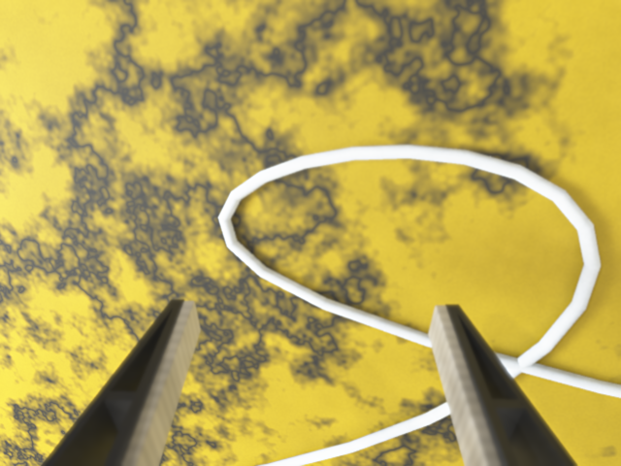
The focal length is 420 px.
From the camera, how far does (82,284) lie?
0.159 meters

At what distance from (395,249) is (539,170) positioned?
0.140 feet

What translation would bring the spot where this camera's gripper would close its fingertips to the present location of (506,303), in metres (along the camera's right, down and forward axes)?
(0.056, 0.001, 0.024)

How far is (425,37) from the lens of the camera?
10.2 cm

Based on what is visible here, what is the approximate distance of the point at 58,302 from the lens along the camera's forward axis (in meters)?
0.165

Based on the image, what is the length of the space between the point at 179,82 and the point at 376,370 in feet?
0.360

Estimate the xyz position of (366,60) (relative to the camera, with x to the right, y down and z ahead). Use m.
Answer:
(0.014, -0.044, 0.107)

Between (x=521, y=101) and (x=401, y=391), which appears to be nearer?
(x=521, y=101)

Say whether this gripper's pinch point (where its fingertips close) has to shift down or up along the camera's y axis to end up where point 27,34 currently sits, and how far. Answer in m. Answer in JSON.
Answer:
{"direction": "up", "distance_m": 0.080}

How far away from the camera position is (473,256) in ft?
0.388

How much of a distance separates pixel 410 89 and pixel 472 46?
0.017 m

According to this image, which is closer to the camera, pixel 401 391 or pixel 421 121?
pixel 421 121

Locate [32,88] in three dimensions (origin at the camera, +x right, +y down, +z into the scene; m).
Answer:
(-0.089, -0.046, 0.133)

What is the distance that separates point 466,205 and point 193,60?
8.6cm

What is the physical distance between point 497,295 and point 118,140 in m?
0.125

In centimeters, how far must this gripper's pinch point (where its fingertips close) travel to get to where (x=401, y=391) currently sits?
6.3

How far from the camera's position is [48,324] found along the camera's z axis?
0.171 metres

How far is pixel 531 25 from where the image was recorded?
96 millimetres

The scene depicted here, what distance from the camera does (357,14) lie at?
4.07 inches

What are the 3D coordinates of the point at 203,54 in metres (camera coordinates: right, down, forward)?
(-0.030, -0.050, 0.116)

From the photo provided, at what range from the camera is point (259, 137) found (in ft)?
0.397

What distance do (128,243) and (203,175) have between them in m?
0.041

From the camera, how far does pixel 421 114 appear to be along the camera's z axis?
108 millimetres
